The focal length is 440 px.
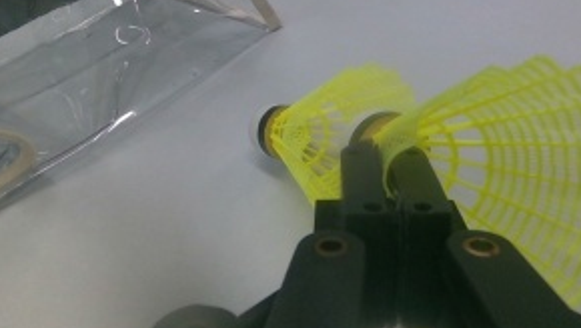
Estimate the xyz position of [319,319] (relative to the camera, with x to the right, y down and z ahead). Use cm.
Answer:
(0.4, 2.0, 5.6)

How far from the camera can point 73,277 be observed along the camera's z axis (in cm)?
20.5

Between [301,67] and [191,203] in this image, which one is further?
[301,67]

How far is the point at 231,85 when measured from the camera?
0.935 ft

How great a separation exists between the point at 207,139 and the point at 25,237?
0.330 feet

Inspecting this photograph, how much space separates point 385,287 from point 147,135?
0.719 ft

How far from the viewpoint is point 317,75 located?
0.875 feet

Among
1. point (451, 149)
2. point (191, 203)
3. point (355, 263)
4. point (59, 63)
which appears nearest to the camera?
point (355, 263)

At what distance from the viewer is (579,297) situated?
123 millimetres

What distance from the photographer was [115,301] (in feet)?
0.621

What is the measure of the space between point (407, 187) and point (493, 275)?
29 millimetres

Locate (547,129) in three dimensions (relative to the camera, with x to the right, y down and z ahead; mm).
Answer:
(86, -12, 135)

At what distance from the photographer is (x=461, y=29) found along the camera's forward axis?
0.261 meters

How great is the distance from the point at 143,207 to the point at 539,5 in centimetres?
26.2

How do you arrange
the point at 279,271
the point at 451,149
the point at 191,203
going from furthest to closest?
the point at 191,203
the point at 279,271
the point at 451,149

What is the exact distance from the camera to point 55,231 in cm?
23.0

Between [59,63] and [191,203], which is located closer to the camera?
[191,203]

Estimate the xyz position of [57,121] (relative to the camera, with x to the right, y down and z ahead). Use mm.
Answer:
(-155, -29, 309)

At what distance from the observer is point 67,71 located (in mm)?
363

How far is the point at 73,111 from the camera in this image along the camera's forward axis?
0.314 meters

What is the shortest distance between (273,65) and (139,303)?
0.167 metres

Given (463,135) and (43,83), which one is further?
(43,83)
